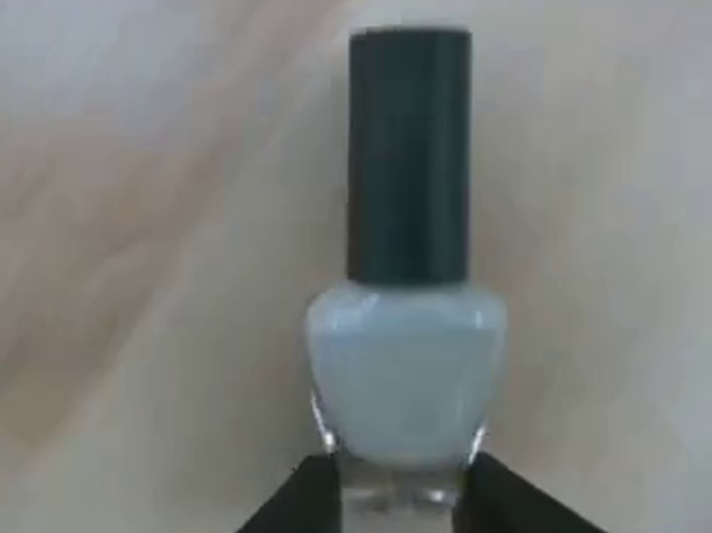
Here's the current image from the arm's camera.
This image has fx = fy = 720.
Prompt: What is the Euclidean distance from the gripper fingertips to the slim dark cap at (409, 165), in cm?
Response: About 4.6 centimetres.

